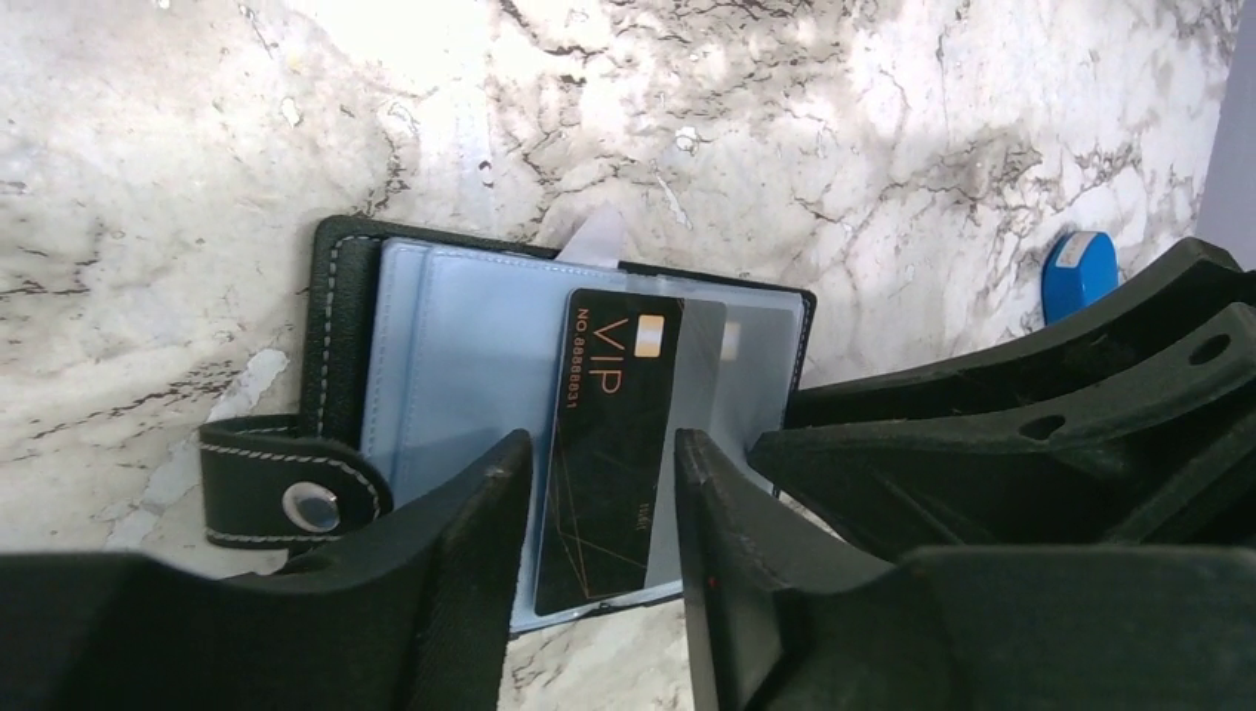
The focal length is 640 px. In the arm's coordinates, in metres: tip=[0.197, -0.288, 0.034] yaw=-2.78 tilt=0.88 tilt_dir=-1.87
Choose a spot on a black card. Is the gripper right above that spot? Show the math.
Black card: pixel (621, 325)
Where the gripper would land: (572, 428)
Error right in the picture ≈ 0.015 m
Error up in the picture ≈ 0.024 m
Picture right, in the arm's axes = (cos(yaw), sin(yaw)) = (cos(-2.78), sin(-2.78)) = (-0.935, -0.354)
Picture up, in the arm's axes = (-sin(yaw), cos(yaw)) = (0.354, -0.935)
Move = error right * picture right + error up * picture up = 0.015 * (-0.935, -0.354) + 0.024 * (0.354, -0.935) = (-0.006, -0.028) m
Goal = tip + move = (0.197, -0.288) + (-0.006, -0.028) = (0.191, -0.316) m
Length of the move = sqrt((-0.006)^2 + (-0.028)^2) = 0.029 m
Lined up (within 0.02 m)? 0.029 >= 0.02, so no
